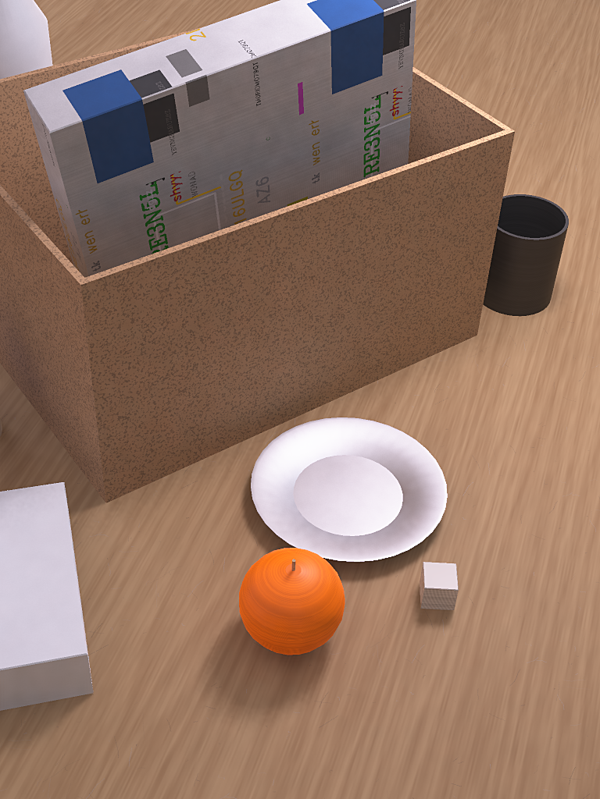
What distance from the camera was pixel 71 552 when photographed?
82.2 cm

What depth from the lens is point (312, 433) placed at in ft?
3.19

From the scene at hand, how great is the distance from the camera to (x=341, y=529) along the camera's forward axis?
905mm

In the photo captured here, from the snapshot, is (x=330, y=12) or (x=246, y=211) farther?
(x=246, y=211)

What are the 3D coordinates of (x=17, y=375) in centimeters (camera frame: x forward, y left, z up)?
(100.6, 24.9, 2.1)

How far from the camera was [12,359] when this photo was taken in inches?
39.40

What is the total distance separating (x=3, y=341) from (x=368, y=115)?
37.3 centimetres

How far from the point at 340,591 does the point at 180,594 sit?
13.2 centimetres

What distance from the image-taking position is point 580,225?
4.087 feet

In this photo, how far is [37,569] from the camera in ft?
2.65

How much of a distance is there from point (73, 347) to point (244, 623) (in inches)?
9.36

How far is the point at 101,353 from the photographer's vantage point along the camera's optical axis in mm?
821

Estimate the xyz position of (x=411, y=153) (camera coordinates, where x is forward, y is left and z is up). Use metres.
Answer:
(1.068, -0.104, 0.231)

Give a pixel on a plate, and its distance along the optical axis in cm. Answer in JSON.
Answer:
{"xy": [348, 489], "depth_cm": 93.7}

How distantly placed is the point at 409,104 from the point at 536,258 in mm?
232

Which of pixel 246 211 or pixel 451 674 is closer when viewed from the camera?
pixel 451 674

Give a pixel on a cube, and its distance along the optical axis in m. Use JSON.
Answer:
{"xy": [438, 586], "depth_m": 0.840}

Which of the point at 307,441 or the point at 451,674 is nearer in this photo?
the point at 451,674

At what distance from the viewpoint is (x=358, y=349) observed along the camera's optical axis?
3.277ft
